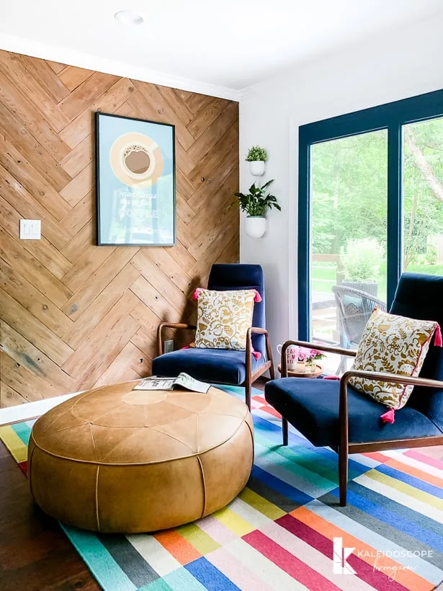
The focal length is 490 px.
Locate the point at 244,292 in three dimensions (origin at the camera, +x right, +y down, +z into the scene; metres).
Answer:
(0.18, -0.02, 3.71)

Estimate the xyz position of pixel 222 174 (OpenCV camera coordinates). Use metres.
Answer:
(0.01, -1.06, 4.23)

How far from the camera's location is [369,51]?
3.20 m

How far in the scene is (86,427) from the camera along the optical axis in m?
2.05

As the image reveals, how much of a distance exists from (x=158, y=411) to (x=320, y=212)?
214cm

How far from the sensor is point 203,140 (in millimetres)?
4074

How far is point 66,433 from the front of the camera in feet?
6.64

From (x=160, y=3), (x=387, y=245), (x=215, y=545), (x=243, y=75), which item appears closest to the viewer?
(x=215, y=545)

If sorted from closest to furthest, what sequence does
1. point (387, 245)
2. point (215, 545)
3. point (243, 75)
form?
point (215, 545) < point (387, 245) < point (243, 75)

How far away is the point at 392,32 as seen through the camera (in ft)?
10.00

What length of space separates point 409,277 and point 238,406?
118 centimetres

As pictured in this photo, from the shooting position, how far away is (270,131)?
400cm

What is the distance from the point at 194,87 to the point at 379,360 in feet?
8.99

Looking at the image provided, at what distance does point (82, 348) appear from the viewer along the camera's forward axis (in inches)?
138

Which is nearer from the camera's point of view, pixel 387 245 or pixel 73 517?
pixel 73 517

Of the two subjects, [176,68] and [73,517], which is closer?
[73,517]

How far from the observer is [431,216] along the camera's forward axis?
2.97m

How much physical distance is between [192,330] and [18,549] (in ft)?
7.95

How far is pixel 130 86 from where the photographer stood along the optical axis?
3.63 meters

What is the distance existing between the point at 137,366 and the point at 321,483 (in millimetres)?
1903

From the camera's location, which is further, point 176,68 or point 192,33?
point 176,68

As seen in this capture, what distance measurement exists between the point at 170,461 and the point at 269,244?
2513 millimetres

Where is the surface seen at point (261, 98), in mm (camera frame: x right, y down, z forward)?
(331, -1646, 4055)
